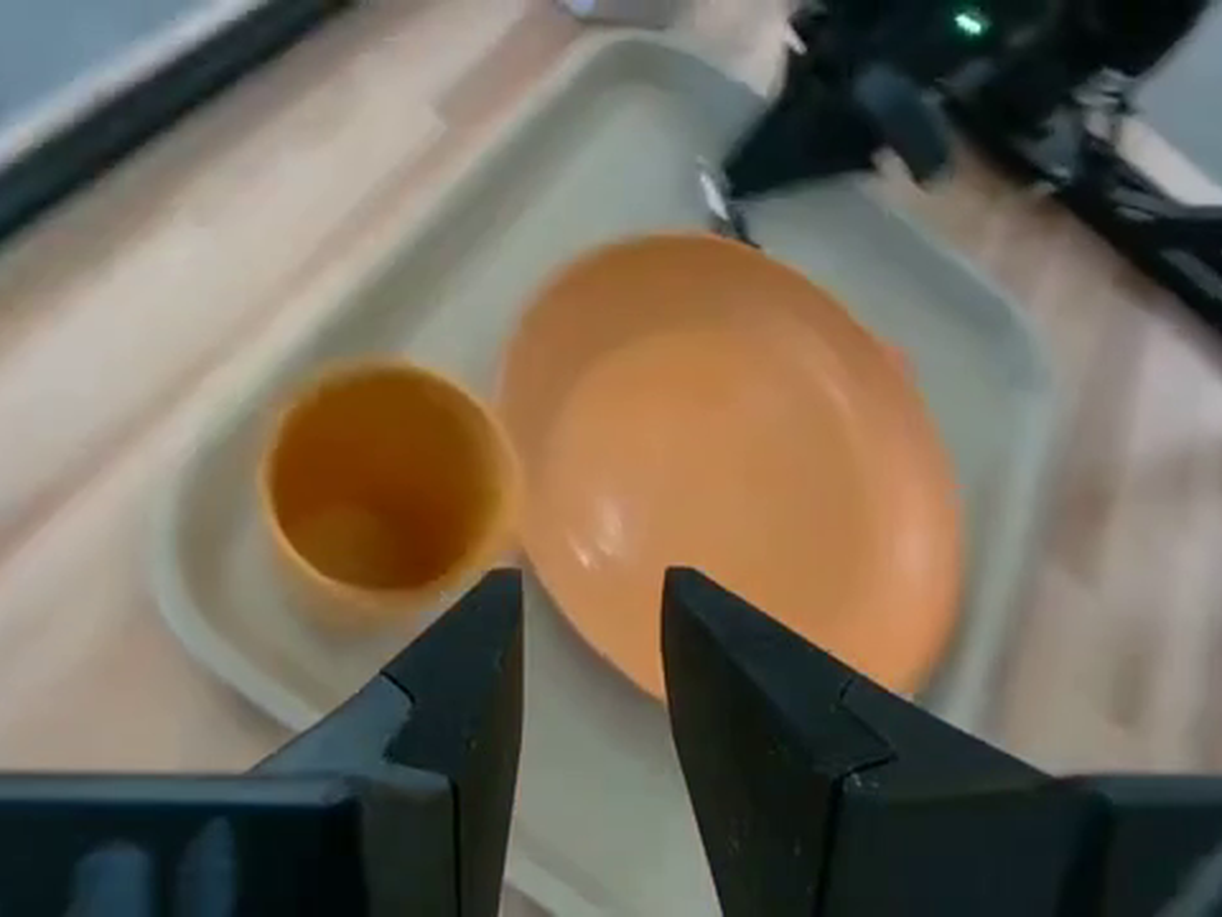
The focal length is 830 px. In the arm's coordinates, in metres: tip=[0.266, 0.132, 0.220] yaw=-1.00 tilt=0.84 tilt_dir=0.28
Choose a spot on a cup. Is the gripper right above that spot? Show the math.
Cup: at (375, 485)
Where the gripper would land: (366, 773)
Gap right in the image ~ -0.010 m
Gap up in the image ~ 0.103 m
Image right, in the arm's axes = (cos(yaw), sin(yaw)) = (cos(-1.00), sin(-1.00)) = (0.540, -0.841)
Image up, in the arm's axes = (-sin(yaw), cos(yaw)) = (0.841, 0.540)
Move = gap right * image right + gap up * image up = -0.010 * (0.540, -0.841) + 0.103 * (0.841, 0.540) = (0.081, 0.064) m
New position = tip + move = (0.266, 0.132) + (0.081, 0.064) = (0.347, 0.196) m
Length of the move = sqrt(0.081**2 + 0.064**2) = 0.103 m
Lined up (within 0.02 m)? 0.103 >= 0.02, so no
